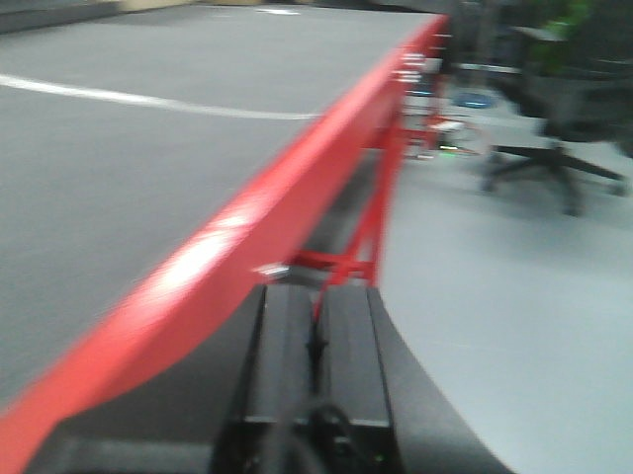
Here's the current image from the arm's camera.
### depth from camera for the spot at pixel [171, 104]
Report lengths in cm.
The distance from the camera to the spot at pixel [171, 104] is 66.6 centimetres.

### I'm trying to figure out if the spot at pixel [165, 345] or the grey-topped table located at [227, 246] is closer to the camera. Which?
In the depth comparison of the spot at pixel [165, 345] and the grey-topped table located at [227, 246], the closer one is the spot at pixel [165, 345].

### For this photo, is the spot at pixel [332, 415] or the spot at pixel [55, 105] closer to the camera?
Out of the spot at pixel [332, 415] and the spot at pixel [55, 105], closest to the camera is the spot at pixel [332, 415].

### depth from camera for the spot at pixel [446, 205]
Report lengths in cm.
From the lens, the spot at pixel [446, 205] is about 258.3 centimetres away.

### Tell me which of the spot at pixel [176, 313] and the spot at pixel [578, 434] is more distant from the lens.
Looking at the spot at pixel [176, 313] and the spot at pixel [578, 434], the one further back is the spot at pixel [578, 434].

